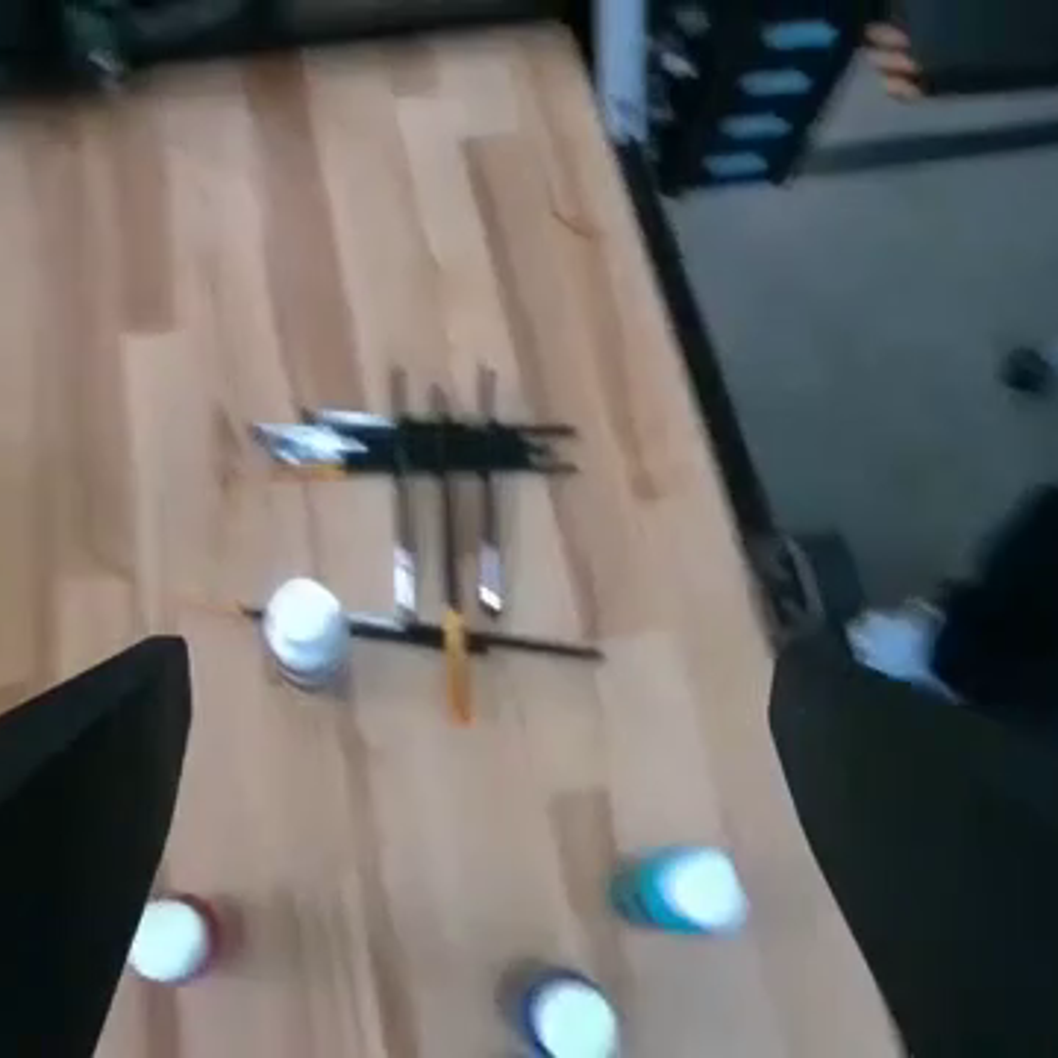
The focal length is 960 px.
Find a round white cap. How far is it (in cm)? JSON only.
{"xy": [703, 894], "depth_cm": 35.6}
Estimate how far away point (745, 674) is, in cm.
49.1
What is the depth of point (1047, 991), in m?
0.07
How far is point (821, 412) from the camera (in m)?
1.59
